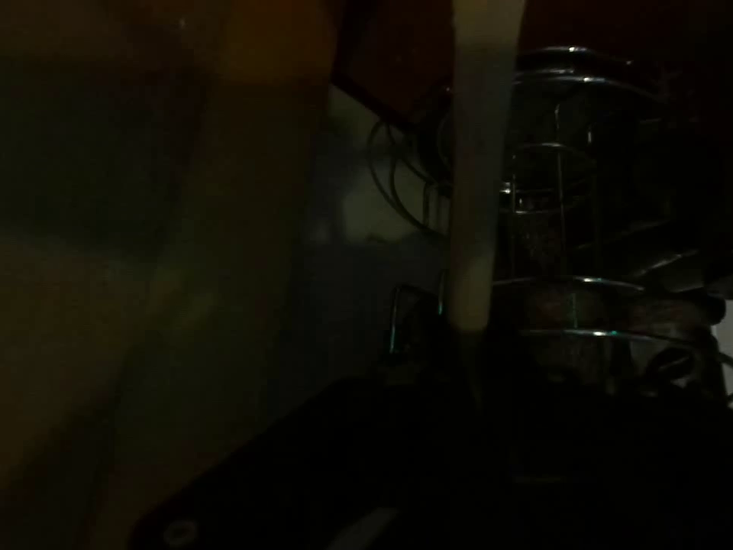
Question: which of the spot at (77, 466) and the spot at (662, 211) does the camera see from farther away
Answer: The spot at (662, 211)

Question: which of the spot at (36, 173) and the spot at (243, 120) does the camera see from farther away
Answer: The spot at (243, 120)

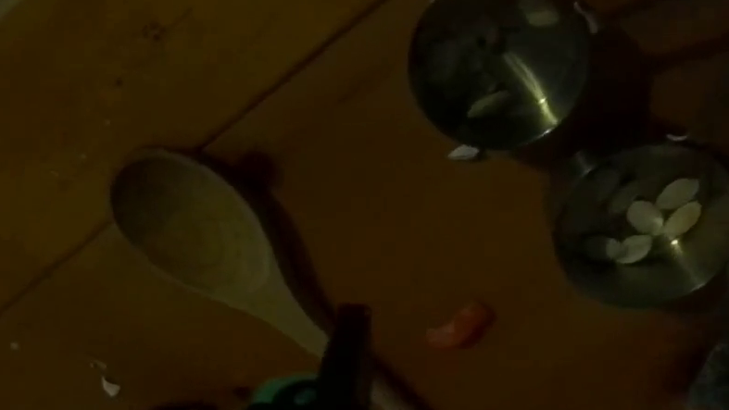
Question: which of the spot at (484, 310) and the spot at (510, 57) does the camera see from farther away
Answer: The spot at (484, 310)

